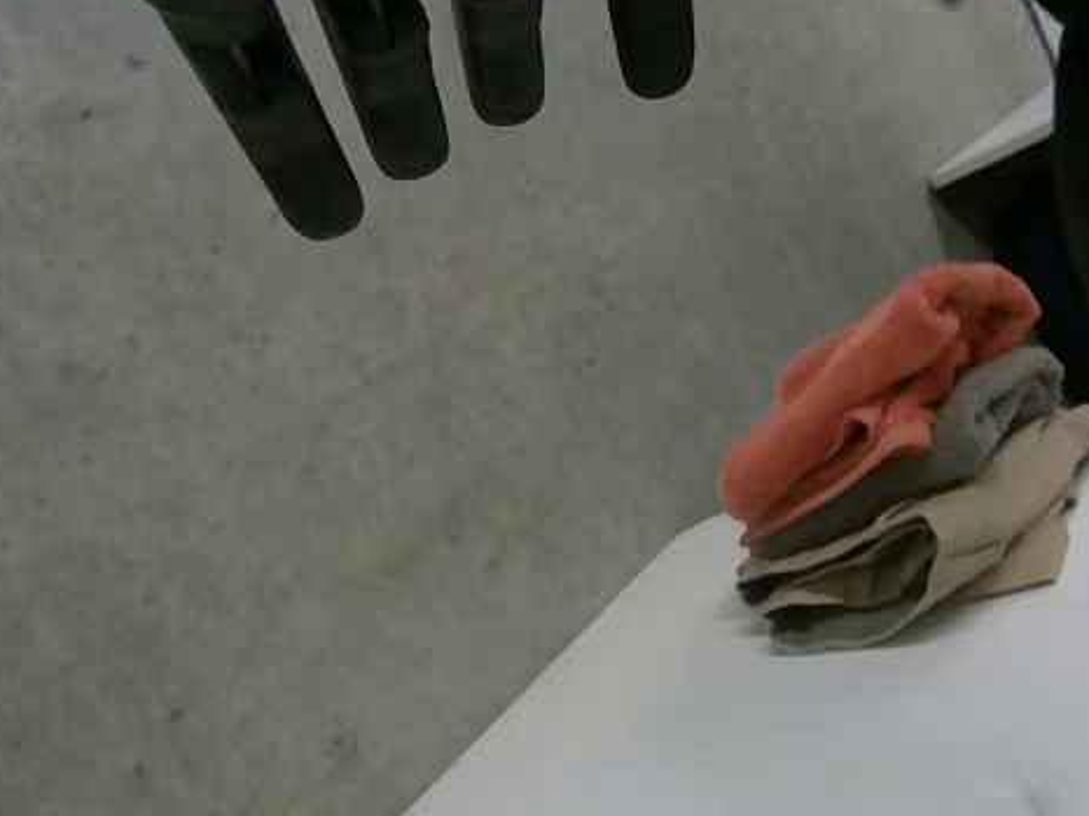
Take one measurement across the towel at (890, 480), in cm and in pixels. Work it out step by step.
Physical size ≈ 22.9 cm
Edge pixels: (789, 554), (1056, 360)
Apparent size = √((1056 − 789)² + (554 − 360)²) = 330 px
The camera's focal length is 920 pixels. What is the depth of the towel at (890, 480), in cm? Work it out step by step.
Distance from the camera = focal length × physical size / apparent size = 920 × 22.9 / 330 = 63.8 cm
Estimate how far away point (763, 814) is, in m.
0.47
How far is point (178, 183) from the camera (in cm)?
69.9
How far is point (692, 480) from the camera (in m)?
1.04
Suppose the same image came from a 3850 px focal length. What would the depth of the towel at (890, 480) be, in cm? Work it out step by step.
Distance from the camera = focal length × physical size / apparent size = 3850 × 22.9 / 330 = 267.2 cm
